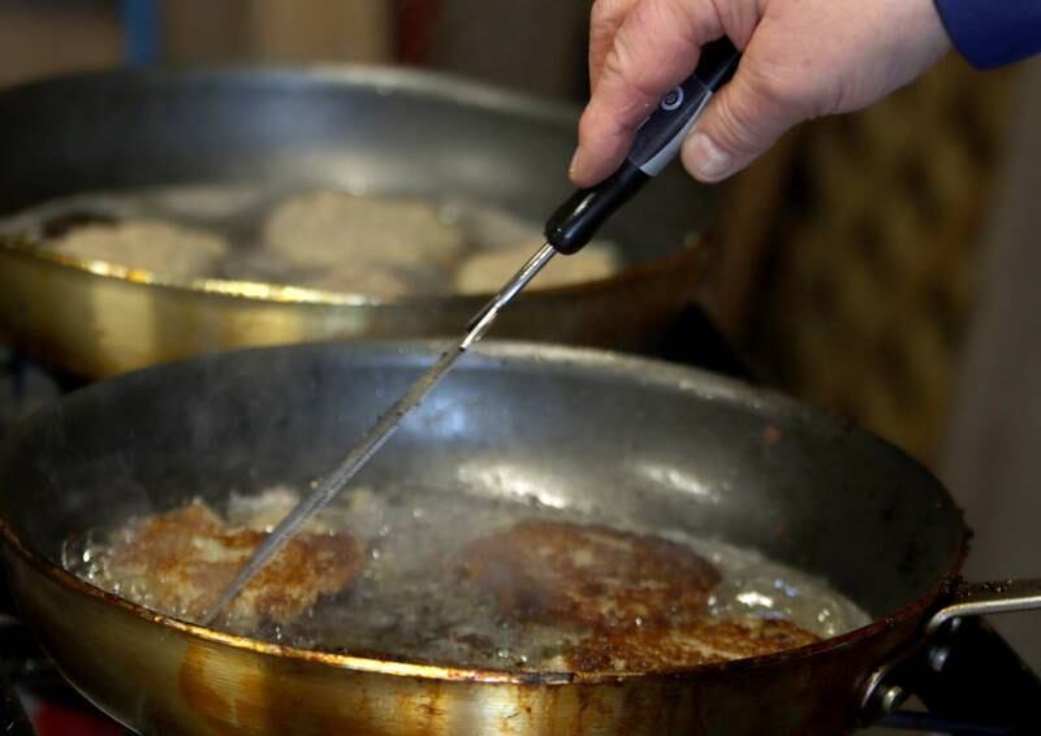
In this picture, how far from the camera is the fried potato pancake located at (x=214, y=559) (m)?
0.697
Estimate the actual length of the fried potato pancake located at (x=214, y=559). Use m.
0.078
